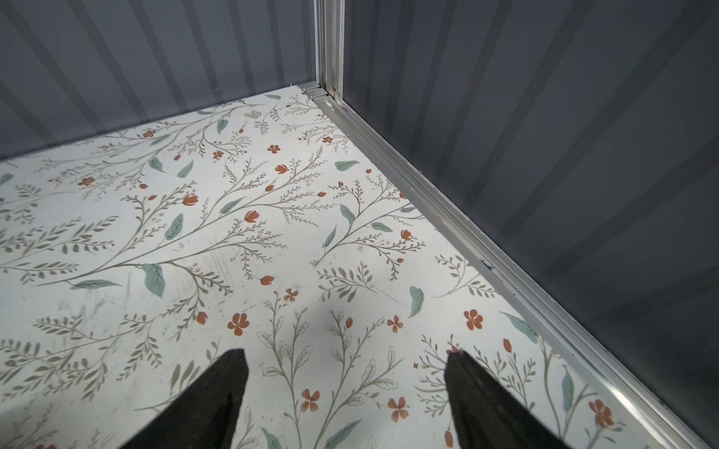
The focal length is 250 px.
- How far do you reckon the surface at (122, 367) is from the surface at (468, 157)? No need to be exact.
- 38 cm
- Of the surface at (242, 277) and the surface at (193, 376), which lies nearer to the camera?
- The surface at (193, 376)
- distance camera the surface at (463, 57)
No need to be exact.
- 27 cm
